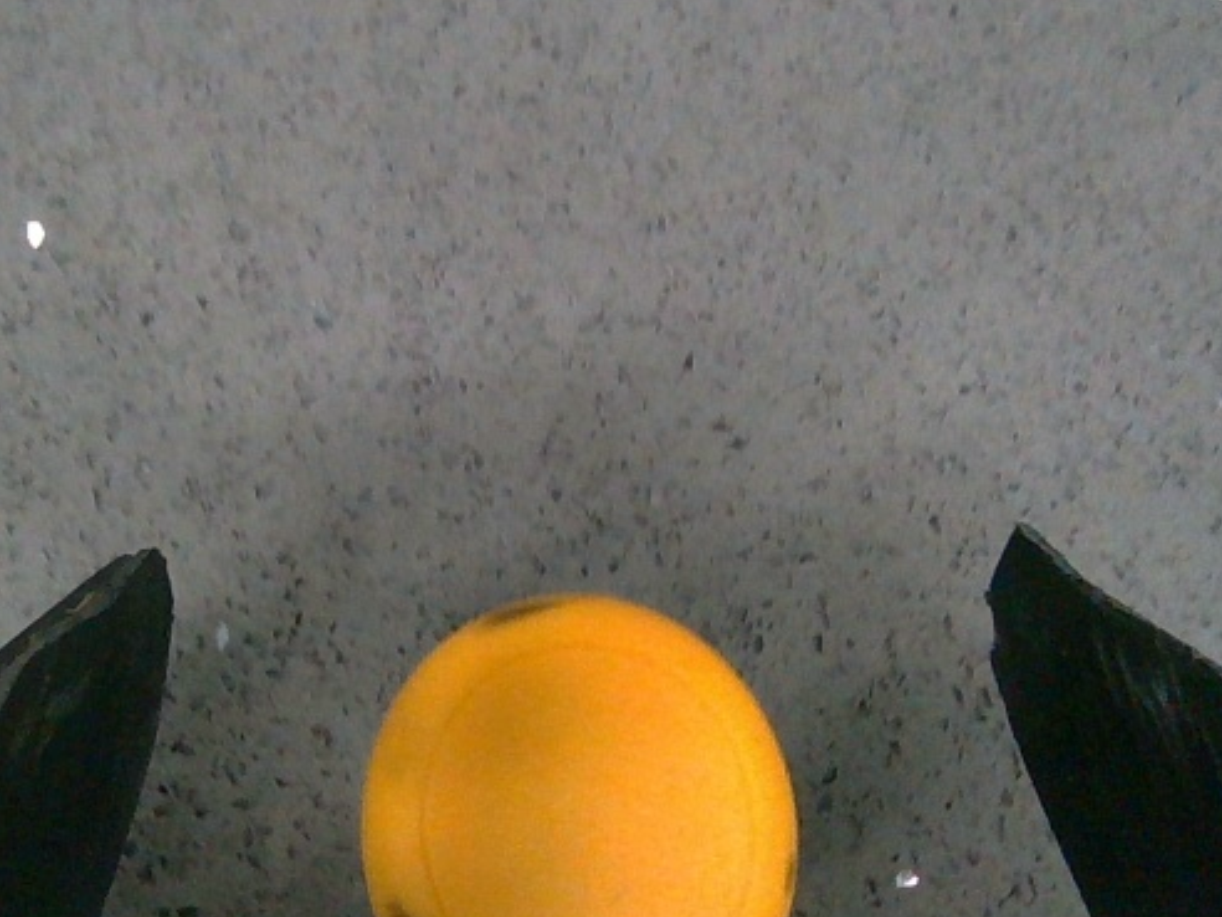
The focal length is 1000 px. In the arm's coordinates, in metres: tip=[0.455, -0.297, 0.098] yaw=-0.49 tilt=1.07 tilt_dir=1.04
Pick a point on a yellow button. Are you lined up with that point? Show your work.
Yellow button: at (579, 774)
Going straight down, the gripper lands at: (486, 710)
Gap right in the image ≈ -0.001 m
Gap up in the image ≈ -0.021 m
Image right, in the arm's axes = (cos(yaw), sin(yaw)) = (cos(-0.49), sin(-0.49)) = (0.882, -0.471)
Image up, in the arm's axes = (-sin(yaw), cos(yaw)) = (0.471, 0.882)
Move = gap right × image right + gap up × image up = -0.001 × (0.882, -0.471) + (-0.021) × (0.471, 0.882) = (-0.011, -0.018) m
Goal = tip + move = (0.455, -0.297) + (-0.011, -0.018) = (0.444, -0.315) m
Length of the move = √((-0.011)² + (-0.018)²) = 0.021 m
Lined up (within 0.02 m)? 0.021 ≥ 0.02, so no
